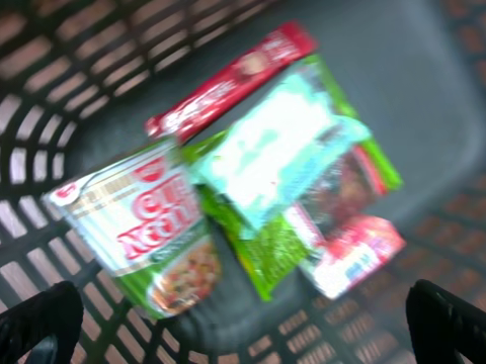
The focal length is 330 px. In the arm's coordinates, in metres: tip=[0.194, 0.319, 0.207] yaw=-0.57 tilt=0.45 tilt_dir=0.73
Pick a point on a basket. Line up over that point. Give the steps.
Basket: pixel (50, 72)
Going straight down, the gripper lands at: (216, 220)
Error right in the picture ≈ -0.094 m
Error up in the picture ≈ 0.091 m
Picture right, in the arm's axes = (cos(yaw), sin(yaw)) = (cos(-0.57), sin(-0.57)) = (0.842, -0.540)
Picture up, in the arm's axes = (-sin(yaw), cos(yaw)) = (0.540, 0.842)
Move = error right * picture right + error up * picture up = -0.094 * (0.842, -0.540) + 0.091 * (0.540, 0.842) = (-0.030, 0.127) m
Goal = tip + move = (0.194, 0.319) + (-0.030, 0.127) = (0.164, 0.446) m
Distance to move = sqrt((-0.030)^2 + 0.127^2) = 0.130 m
Lined up before the move (within 0.02 m)? 0.130 >= 0.02, so no
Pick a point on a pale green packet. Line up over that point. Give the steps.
Pale green packet: pixel (270, 253)
Going straight down, the gripper lands at: (216, 220)
Error right in the picture ≈ 0.045 m
Error up in the picture ≈ -0.027 m
Picture right, in the arm's axes = (cos(yaw), sin(yaw)) = (cos(-0.57), sin(-0.57)) = (0.842, -0.540)
Picture up, in the arm's axes = (-sin(yaw), cos(yaw)) = (0.540, 0.842)
Move = error right * picture right + error up * picture up = 0.045 * (0.842, -0.540) + (-0.027) * (0.540, 0.842) = (0.023, -0.047) m
Goal = tip + move = (0.194, 0.319) + (0.023, -0.047) = (0.217, 0.272) m
Distance to move = sqrt(0.023^2 + (-0.047)^2) = 0.052 m
Lined up before the move (within 0.02 m)? 0.052 >= 0.02, so no
